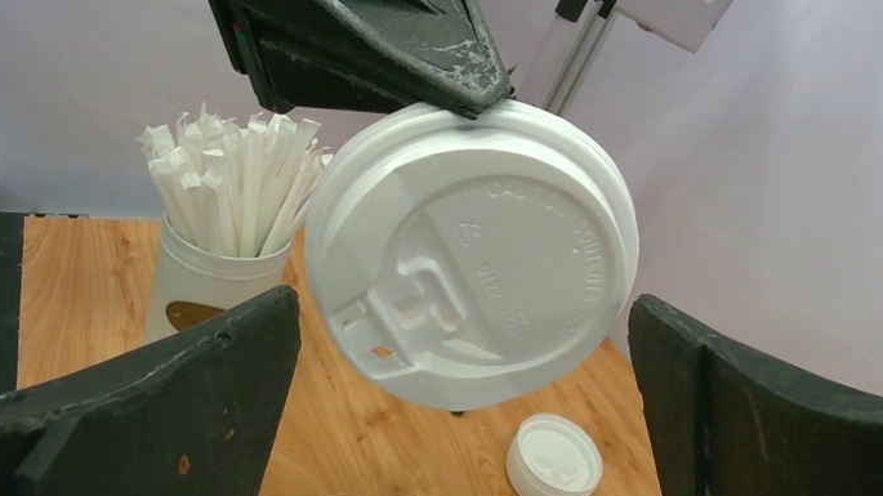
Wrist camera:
sideways move needed to align with the white lid @ (473, 233)?
0.3 cm right
